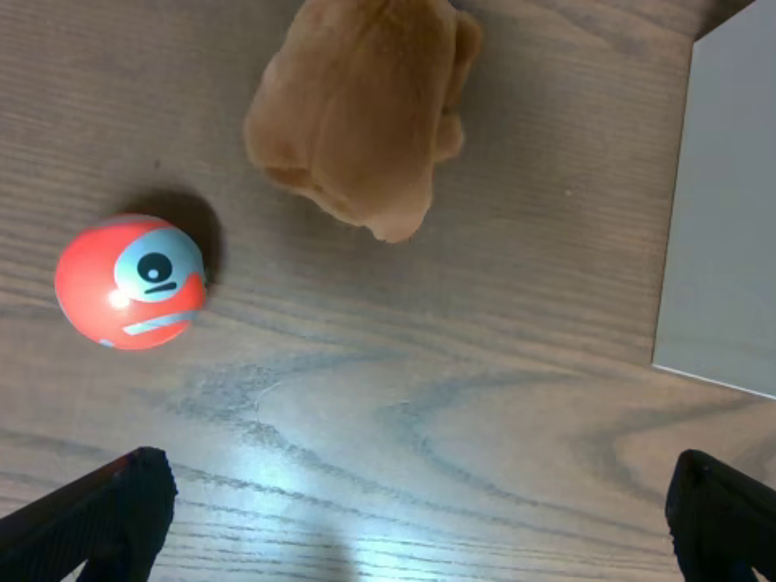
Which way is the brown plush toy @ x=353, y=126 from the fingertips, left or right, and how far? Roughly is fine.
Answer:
0.02 m to the left
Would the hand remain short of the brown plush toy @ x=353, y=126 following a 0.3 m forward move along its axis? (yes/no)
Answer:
no
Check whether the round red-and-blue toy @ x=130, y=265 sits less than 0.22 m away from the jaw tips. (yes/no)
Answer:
yes
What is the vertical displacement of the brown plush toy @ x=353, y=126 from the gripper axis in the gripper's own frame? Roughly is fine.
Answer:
0.04 m up
